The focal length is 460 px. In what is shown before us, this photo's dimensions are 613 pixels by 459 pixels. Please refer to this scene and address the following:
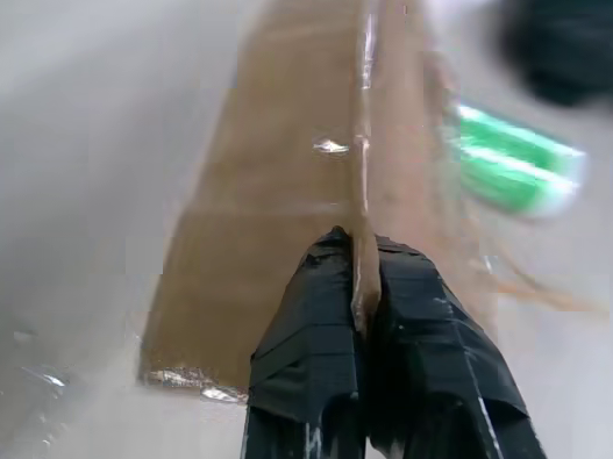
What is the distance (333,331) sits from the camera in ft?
0.206

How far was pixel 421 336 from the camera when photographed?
0.206 ft

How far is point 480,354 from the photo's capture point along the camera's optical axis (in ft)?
0.201

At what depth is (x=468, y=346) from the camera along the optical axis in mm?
62

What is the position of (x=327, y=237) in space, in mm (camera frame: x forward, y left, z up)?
(83, -4, -1)

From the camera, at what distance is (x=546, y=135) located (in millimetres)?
308

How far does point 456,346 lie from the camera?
0.202 ft

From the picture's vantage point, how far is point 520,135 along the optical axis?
268mm

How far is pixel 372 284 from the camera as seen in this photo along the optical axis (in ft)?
0.235

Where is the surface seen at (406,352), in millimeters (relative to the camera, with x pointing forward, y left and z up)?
(62, -13, -17)

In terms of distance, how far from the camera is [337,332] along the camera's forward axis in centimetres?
6.3

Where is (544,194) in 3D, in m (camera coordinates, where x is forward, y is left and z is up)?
(0.258, -0.135, 0.020)
